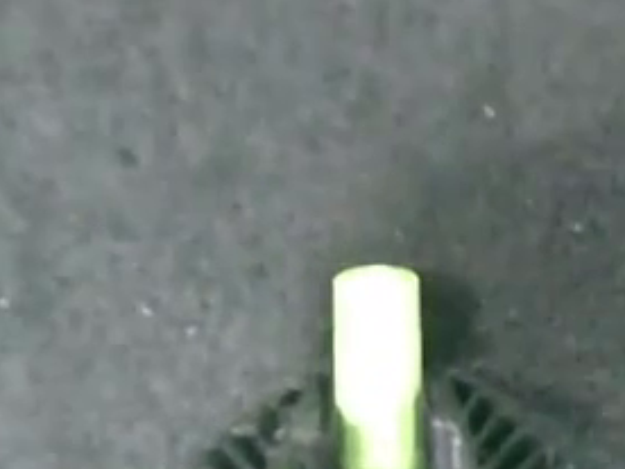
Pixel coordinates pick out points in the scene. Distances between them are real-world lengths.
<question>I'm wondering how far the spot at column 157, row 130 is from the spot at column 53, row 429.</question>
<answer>They're about 40 millimeters apart.</answer>
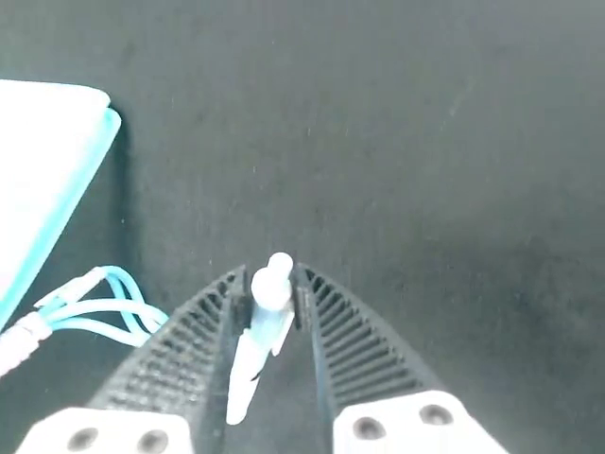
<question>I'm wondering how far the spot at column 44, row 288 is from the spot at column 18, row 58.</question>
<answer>They're about 193 millimeters apart.</answer>
